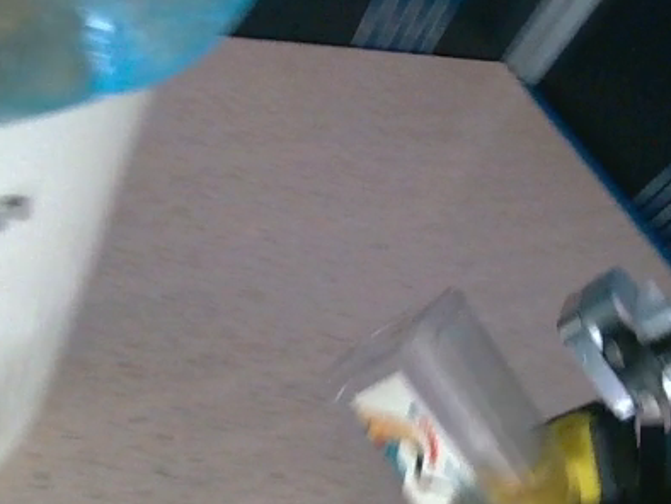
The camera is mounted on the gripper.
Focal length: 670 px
Prompt: Which is the more distant of the spot at pixel x=326, y=183 and the spot at pixel x=469, y=135? Reply in plain English.
Response: The more distant is the spot at pixel x=469, y=135.

Prompt: Estimate how far from the lens the spot at pixel x=564, y=99 is. Reply in plain English.
Response: I'd estimate 92.1 cm.

Prompt: Relative to the spot at pixel x=104, y=278, how far back does the spot at pixel x=654, y=16 sit? Reply in plain English.
Response: My estimate is 36.9 cm.

